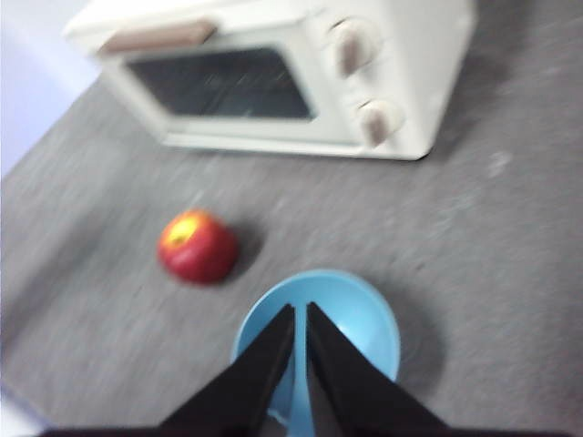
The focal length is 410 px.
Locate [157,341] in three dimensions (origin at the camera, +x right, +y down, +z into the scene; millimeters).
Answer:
(-138, 122, 403)

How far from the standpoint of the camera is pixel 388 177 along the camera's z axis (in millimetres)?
414

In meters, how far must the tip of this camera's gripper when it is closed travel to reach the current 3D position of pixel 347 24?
0.235

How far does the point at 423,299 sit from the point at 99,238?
417 millimetres

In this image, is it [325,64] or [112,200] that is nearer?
[325,64]

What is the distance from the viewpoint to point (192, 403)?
0.239 feet

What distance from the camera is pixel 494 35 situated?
47.9cm

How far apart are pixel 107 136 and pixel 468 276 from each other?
622 millimetres

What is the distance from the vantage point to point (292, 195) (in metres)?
0.451

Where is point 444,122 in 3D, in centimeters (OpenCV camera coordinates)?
(15.1, -9.9, 42.9)

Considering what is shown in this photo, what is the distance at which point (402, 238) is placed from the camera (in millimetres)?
367

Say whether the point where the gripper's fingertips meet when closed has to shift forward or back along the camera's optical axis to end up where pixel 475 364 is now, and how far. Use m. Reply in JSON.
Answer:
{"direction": "forward", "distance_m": 0.164}

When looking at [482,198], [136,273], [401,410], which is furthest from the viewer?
[136,273]

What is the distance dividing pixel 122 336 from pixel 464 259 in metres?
0.339

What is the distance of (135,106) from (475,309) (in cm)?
45.7

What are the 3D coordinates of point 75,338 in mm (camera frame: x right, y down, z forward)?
(-242, 131, 448)

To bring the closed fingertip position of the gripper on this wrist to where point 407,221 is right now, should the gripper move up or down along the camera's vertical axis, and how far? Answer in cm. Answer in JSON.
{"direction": "up", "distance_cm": 2.6}

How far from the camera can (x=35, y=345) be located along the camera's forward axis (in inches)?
18.26

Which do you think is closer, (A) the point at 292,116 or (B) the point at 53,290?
(A) the point at 292,116

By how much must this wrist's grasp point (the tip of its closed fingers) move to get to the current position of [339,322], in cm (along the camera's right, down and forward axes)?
(3.1, 5.5, 20.5)

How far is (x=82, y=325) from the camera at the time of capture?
0.455m

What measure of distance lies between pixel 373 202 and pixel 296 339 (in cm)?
15.3

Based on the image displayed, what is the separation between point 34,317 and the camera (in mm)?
494

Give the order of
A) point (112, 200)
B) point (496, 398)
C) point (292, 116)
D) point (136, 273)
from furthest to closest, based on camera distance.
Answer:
point (112, 200)
point (136, 273)
point (292, 116)
point (496, 398)

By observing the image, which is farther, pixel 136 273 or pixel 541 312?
pixel 136 273

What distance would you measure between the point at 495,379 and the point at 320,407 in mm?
233

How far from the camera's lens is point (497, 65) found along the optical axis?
448mm
